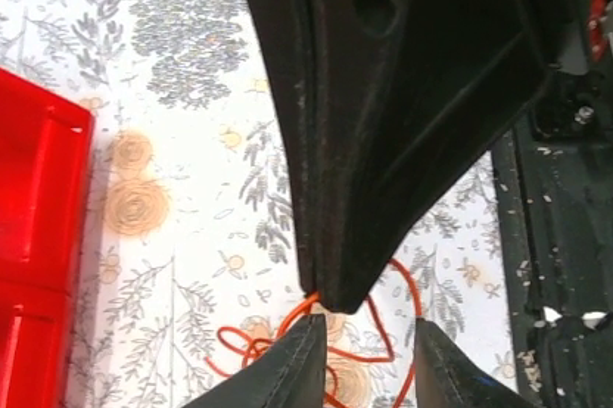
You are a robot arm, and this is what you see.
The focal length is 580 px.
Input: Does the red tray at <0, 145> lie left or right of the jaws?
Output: left
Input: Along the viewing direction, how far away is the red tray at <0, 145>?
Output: ~36.2cm
